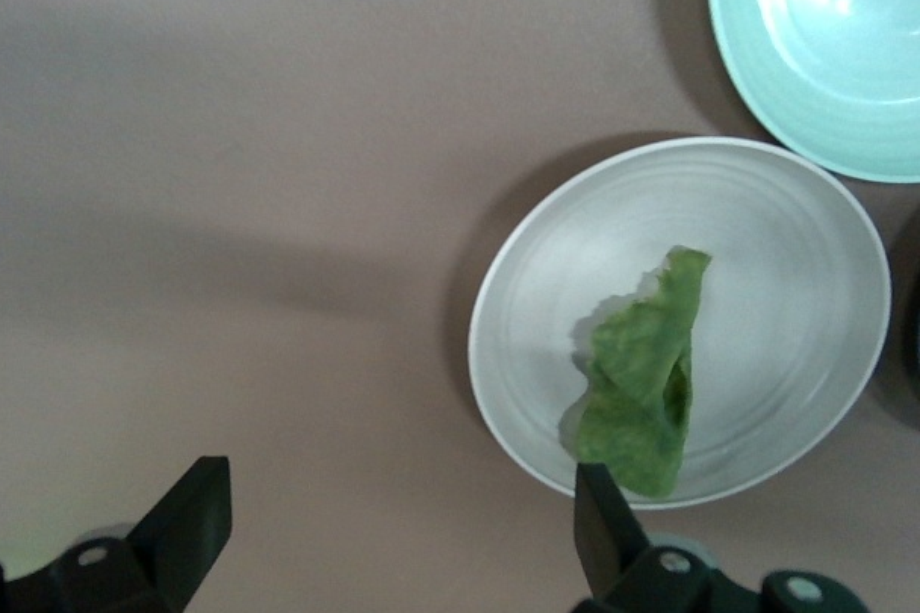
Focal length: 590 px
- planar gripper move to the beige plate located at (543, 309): right 6.2 centimetres, then up 3.0 centimetres
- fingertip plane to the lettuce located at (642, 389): 10.7 centimetres
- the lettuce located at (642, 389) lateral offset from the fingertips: right 10.3 centimetres
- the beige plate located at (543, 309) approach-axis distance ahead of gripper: 13.3 centimetres
